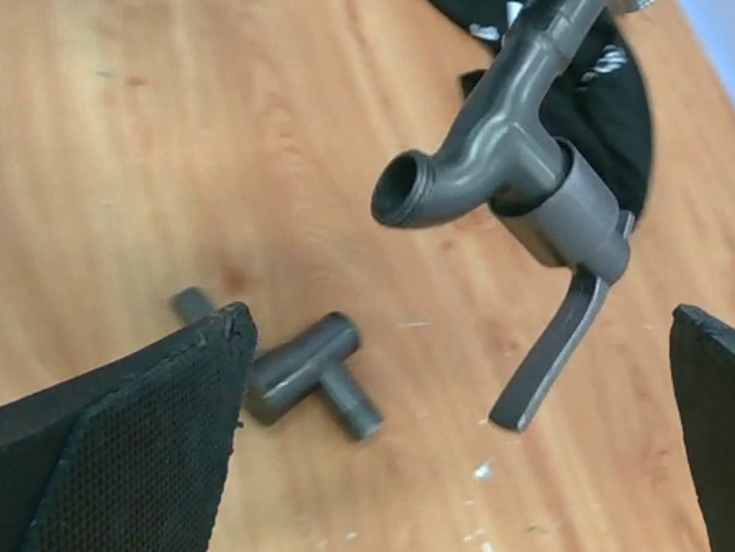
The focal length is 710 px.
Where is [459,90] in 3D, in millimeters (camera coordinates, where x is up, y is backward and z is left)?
(142, -532, -71)

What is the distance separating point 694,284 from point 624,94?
0.169m

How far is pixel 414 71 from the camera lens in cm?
52.0

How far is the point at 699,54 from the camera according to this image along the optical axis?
72.7 cm

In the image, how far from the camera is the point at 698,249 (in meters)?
0.574

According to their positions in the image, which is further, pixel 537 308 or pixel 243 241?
pixel 537 308

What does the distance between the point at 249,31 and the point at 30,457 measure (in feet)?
1.393

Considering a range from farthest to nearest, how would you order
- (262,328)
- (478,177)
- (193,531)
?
(262,328)
(478,177)
(193,531)

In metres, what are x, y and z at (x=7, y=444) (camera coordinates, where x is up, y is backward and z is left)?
(-0.018, -0.086, 0.039)

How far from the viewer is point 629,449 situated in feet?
1.475

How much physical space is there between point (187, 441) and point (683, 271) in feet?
1.700

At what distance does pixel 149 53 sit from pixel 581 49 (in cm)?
32.0

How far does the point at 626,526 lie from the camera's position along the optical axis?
0.423 meters

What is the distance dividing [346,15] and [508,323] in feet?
0.833

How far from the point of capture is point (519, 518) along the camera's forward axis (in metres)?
0.398

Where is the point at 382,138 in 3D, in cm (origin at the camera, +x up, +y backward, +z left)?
(9.3, -47.7, -1.1)

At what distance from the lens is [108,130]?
40.1 centimetres

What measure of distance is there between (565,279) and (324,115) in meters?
0.202

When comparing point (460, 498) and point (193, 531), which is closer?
point (193, 531)

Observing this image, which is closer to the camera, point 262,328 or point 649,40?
point 262,328

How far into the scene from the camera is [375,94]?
19.44 inches

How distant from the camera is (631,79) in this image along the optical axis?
0.541 meters

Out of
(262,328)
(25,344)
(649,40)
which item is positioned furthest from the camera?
(649,40)
